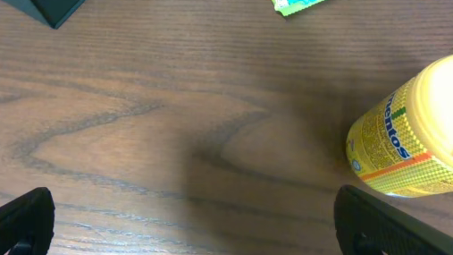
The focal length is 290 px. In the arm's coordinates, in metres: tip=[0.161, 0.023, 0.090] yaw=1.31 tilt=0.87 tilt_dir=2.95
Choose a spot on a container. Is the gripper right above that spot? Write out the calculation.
Container: at (413, 139)
Where the gripper would land: (201, 224)
Error right in the picture: about 0.098 m
Error up in the picture: about 0.032 m
Picture right, in the arm's axes = (cos(yaw), sin(yaw)) = (cos(1.31), sin(1.31)) = (0.258, 0.966)
Picture up, in the arm's axes = (-sin(yaw), cos(yaw)) = (-0.966, 0.258)
Move = error right * picture right + error up * picture up = 0.098 * (0.258, 0.966) + 0.032 * (-0.966, 0.258) = (-0.006, 0.103) m
Target = tip + move = (0.161, 0.023) + (-0.006, 0.103) = (0.155, 0.126) m
Distance to move = sqrt((-0.006)^2 + 0.103^2) = 0.103 m
Lined up (within 0.02 m)? 0.103 >= 0.02, so no
